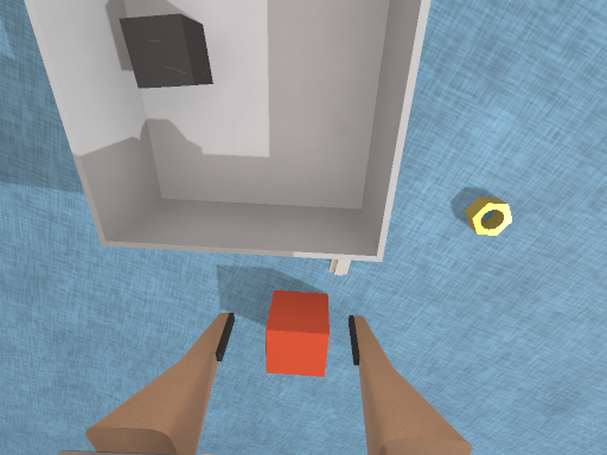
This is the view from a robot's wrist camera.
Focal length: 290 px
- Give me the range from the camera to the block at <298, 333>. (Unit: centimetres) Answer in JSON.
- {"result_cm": 17.4}
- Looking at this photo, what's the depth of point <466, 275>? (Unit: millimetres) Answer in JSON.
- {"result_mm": 195}
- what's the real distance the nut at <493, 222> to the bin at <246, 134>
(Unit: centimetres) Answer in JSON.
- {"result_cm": 15.0}
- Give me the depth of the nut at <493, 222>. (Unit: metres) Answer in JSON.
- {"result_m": 0.172}
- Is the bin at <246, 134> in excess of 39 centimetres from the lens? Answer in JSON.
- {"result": false}
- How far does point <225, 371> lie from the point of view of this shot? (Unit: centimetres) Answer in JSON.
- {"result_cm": 24.9}
